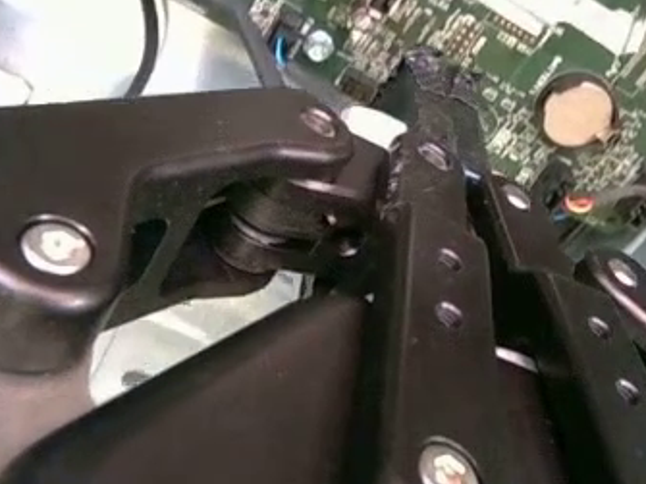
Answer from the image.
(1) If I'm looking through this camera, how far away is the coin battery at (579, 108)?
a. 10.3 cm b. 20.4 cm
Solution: b
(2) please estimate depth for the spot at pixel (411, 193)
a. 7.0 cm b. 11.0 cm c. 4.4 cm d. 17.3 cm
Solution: b
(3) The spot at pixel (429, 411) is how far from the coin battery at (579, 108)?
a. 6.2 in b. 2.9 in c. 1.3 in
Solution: a
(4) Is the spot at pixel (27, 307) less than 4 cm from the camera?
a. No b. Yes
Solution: a
